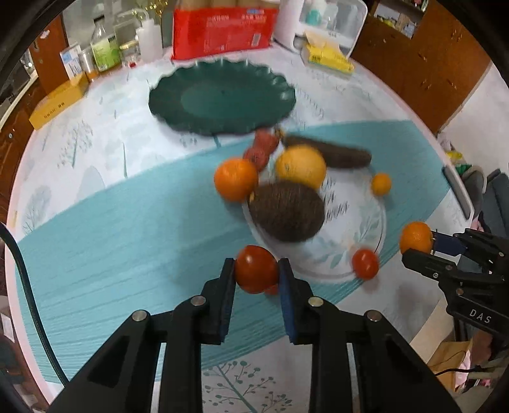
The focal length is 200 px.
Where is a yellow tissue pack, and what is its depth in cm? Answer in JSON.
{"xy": [331, 57], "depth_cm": 35.6}
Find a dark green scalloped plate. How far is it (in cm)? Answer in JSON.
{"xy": [219, 96], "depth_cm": 27.6}
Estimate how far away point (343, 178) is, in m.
0.247
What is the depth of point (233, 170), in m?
0.185
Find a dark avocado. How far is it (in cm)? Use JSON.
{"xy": [289, 210], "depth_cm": 15.6}
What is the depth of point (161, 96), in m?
0.249
